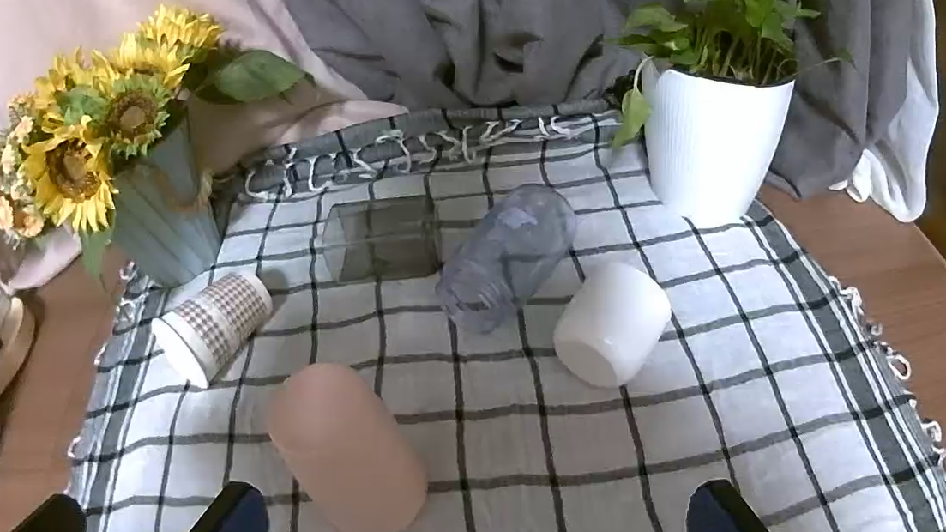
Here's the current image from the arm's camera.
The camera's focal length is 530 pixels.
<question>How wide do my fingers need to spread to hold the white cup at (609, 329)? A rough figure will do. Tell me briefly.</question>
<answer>Measured across, the white cup at (609, 329) comes to 6 centimeters.</answer>
